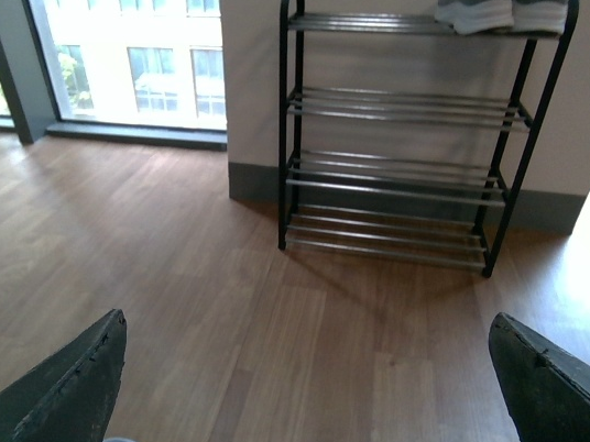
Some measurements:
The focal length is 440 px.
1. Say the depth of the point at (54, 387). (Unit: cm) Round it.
That's 7 centimeters.
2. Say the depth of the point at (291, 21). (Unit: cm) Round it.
80 centimeters, roughly.
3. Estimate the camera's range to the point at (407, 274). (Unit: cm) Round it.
The depth is 95 centimeters.
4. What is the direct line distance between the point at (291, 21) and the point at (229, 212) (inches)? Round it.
That's roughly 20 inches.
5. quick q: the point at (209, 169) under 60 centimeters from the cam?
No.
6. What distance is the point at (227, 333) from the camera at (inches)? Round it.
It's about 31 inches away.
